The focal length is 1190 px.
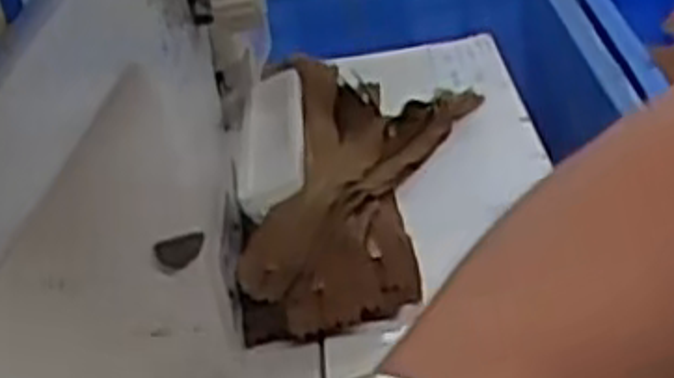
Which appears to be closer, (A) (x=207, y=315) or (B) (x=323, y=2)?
(A) (x=207, y=315)

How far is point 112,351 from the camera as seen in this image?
38.8 cm

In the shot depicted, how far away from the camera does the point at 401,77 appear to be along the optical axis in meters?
0.663

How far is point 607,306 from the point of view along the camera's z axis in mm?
321

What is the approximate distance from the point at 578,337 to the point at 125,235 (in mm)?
145

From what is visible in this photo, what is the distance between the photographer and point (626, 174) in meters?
0.353

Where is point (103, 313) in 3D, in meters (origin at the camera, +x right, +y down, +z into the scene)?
(-0.075, 0.040, 0.382)

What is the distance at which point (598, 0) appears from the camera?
3.428 ft

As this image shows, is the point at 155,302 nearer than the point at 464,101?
Yes

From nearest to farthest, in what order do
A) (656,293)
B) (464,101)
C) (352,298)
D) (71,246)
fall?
1. (656,293)
2. (71,246)
3. (352,298)
4. (464,101)

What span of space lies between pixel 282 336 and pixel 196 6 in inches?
5.01

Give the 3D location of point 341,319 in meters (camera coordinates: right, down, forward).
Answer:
(0.002, 0.049, 0.444)

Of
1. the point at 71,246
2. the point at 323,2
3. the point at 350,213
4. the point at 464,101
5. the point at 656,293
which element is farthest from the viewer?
the point at 323,2

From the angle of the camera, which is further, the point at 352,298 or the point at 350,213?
the point at 350,213

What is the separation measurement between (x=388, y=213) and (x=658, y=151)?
0.185 metres

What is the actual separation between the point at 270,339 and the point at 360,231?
0.064m

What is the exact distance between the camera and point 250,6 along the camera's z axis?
0.430 meters

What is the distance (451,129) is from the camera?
587mm

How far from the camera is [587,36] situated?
1137mm

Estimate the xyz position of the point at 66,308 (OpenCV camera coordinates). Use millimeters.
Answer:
(-86, 38, 379)

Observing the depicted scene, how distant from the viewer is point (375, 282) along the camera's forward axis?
17.87 inches

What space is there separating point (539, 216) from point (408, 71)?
0.318 metres
